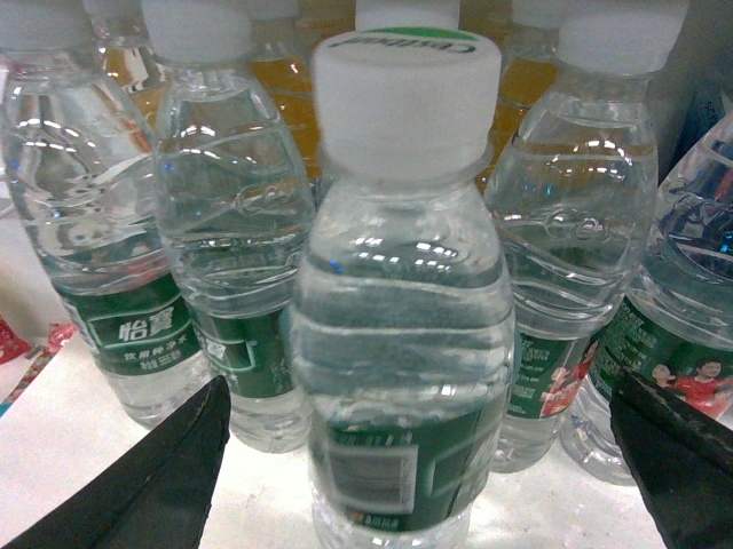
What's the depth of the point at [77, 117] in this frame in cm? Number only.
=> 16.5
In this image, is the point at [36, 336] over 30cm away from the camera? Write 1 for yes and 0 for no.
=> 1
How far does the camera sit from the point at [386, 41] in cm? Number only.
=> 8.0
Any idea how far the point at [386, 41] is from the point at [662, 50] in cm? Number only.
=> 10.4
